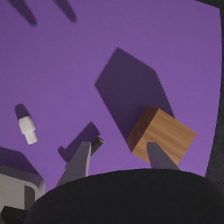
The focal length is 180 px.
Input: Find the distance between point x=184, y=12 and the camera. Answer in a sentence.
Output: In this image, the depth of point x=184, y=12 is roughly 21.7 cm.
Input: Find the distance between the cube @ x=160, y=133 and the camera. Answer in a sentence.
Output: In this image, the depth of the cube @ x=160, y=133 is roughly 17.6 cm.
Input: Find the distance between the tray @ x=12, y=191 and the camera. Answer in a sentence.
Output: In this image, the depth of the tray @ x=12, y=191 is roughly 22.4 cm.
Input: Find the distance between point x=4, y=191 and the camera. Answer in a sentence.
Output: In this image, the depth of point x=4, y=191 is roughly 22.3 cm.
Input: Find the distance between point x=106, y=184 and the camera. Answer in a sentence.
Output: In this image, the depth of point x=106, y=184 is roughly 4.0 cm.
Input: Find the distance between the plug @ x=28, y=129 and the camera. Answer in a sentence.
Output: In this image, the depth of the plug @ x=28, y=129 is roughly 20.7 cm.
